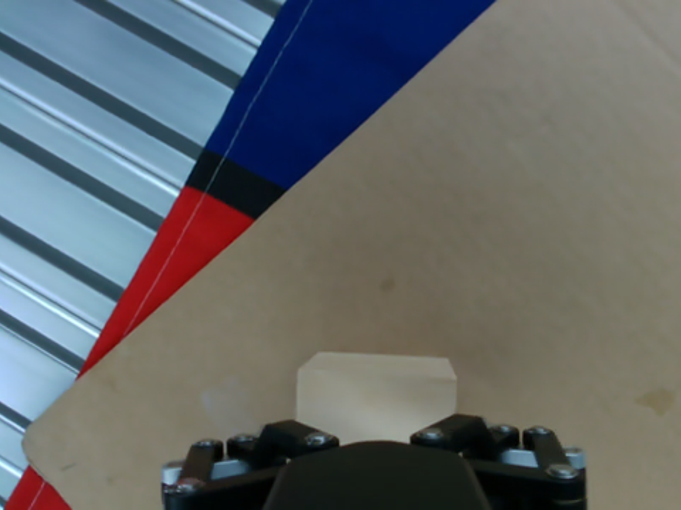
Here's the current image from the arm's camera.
### Work out how far the point at column 443, row 238 is from the camera's viewpoint. Report lengths in inches. A rough figure will do.
about 12 inches

### Tell me how far into the scene the point at column 641, row 284 sits, measured from the camera. Report lengths in inches. A rough figure will do.
about 11 inches

### Estimate how far from the lens the point at column 308, row 166 is. Report lengths in inches. A rough figure will do.
about 12 inches

